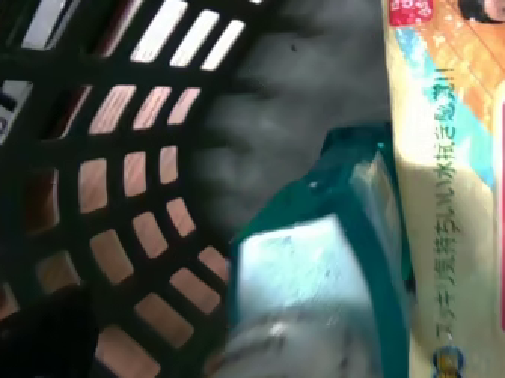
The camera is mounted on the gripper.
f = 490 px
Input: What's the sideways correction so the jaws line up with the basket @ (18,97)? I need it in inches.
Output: left by 3
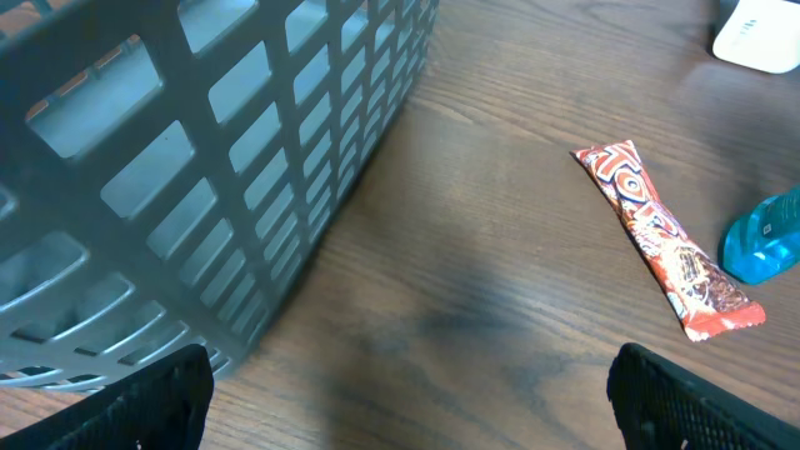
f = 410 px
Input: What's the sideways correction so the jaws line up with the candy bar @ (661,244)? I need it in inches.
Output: right by 7
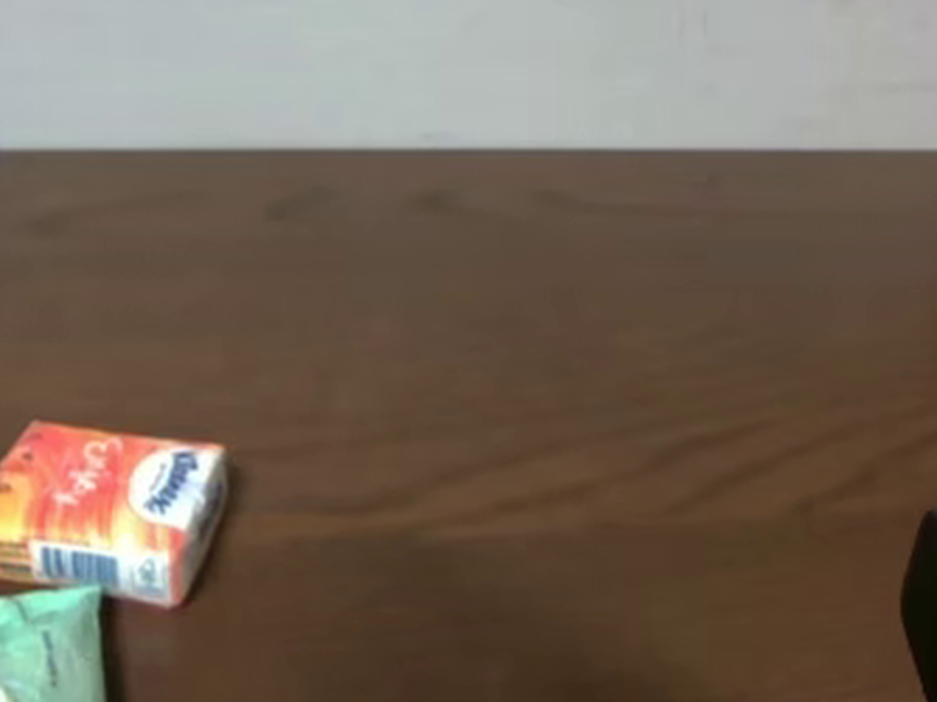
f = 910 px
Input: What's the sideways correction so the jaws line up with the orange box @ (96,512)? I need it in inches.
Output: left by 4
